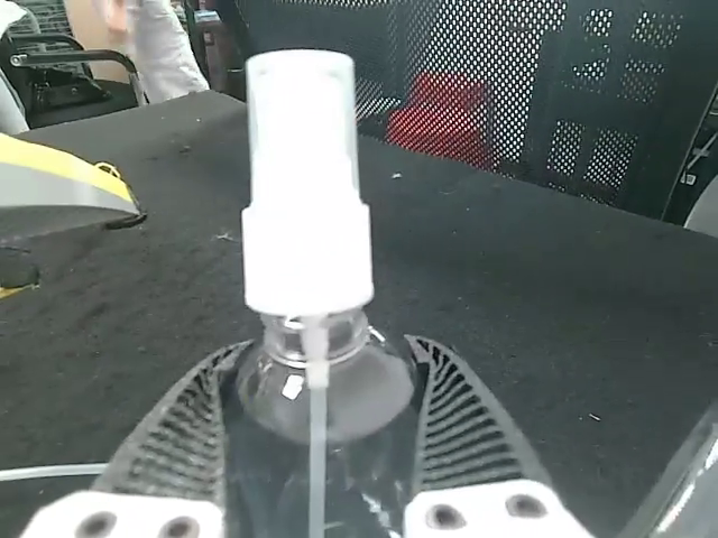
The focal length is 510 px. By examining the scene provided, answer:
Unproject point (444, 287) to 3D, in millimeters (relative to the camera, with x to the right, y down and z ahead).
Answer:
(47, 12, 260)

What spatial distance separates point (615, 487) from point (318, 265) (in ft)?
0.489

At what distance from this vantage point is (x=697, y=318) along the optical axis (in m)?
0.241

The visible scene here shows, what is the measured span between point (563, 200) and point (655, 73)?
12.4cm

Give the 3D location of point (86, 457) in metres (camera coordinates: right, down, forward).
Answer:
(-0.098, 0.071, 0.187)

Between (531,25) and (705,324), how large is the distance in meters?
0.268

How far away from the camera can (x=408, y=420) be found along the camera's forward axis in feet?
0.334

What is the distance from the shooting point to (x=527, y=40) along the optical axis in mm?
404

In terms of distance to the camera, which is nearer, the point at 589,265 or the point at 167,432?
the point at 167,432

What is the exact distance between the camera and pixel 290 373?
101mm

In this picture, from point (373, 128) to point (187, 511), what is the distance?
508 millimetres

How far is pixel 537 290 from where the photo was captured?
257 mm

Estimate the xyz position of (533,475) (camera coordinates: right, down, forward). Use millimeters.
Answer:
(29, 34, 82)

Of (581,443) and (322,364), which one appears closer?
(322,364)

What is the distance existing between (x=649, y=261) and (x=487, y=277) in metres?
0.091

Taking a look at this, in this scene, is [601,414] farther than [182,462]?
Yes

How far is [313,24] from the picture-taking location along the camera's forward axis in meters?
0.534

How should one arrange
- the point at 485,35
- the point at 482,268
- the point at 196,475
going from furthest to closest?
the point at 485,35, the point at 482,268, the point at 196,475

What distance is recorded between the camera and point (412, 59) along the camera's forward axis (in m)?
0.477

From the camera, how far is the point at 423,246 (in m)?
0.289

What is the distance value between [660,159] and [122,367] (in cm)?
39.7

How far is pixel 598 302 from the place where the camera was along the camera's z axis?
251 millimetres

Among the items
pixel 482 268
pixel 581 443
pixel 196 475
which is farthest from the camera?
pixel 482 268
